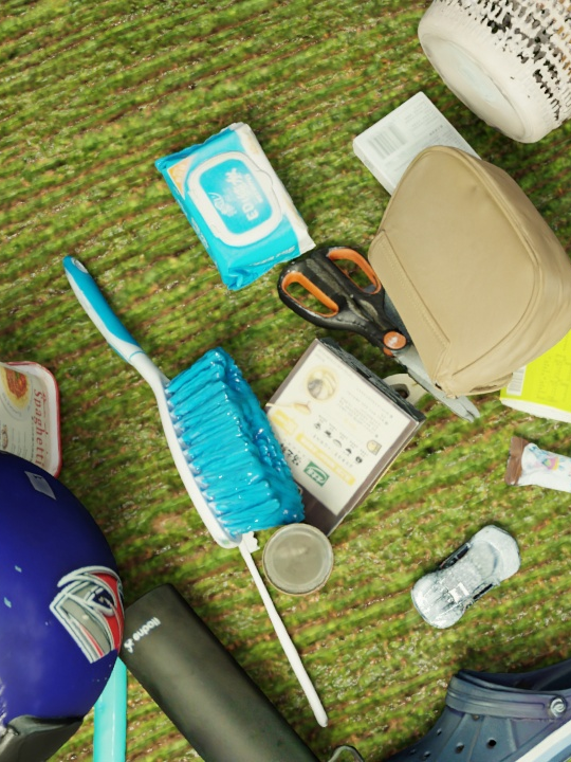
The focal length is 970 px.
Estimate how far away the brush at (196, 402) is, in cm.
81.0
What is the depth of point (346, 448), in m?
0.80
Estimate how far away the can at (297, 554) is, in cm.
77.3
